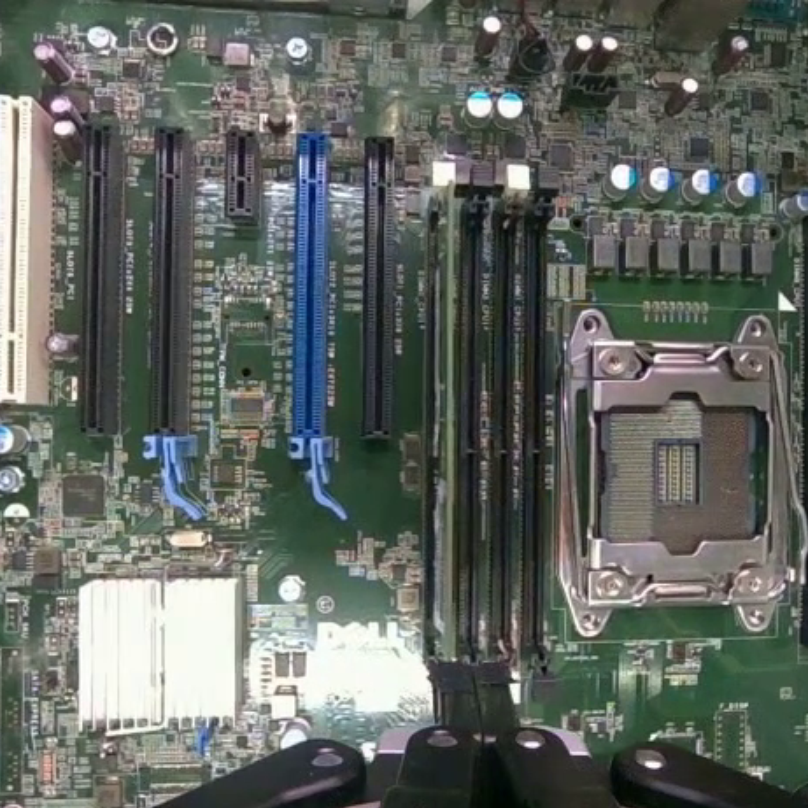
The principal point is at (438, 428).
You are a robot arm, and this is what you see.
Query: What is the camera-relative position of the heatsink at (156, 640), in mm, with the axes x right, y up, z forward?
Result: (-82, -61, 199)
